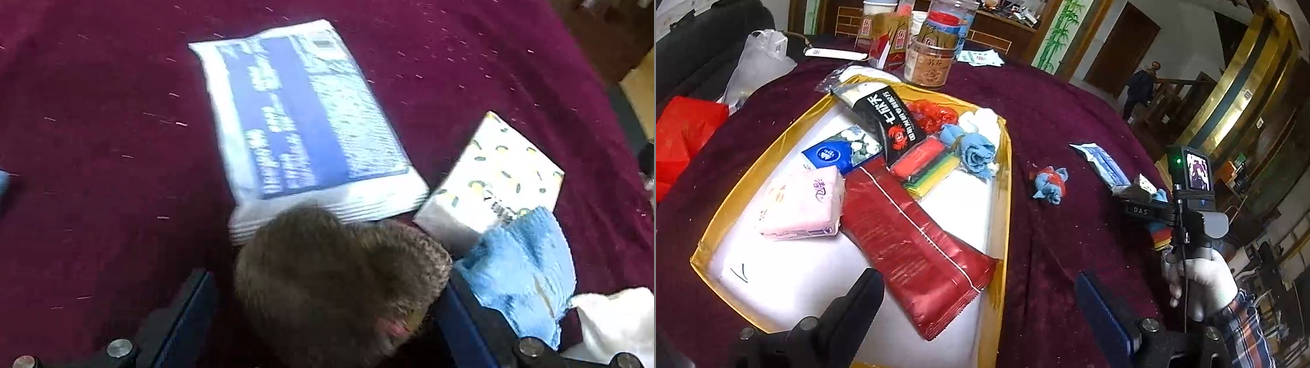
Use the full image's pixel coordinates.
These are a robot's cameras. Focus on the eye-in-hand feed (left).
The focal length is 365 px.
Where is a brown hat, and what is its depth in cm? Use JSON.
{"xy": [340, 287], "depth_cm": 9.7}
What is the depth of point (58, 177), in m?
0.138
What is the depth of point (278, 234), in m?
0.106
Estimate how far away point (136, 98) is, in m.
0.171
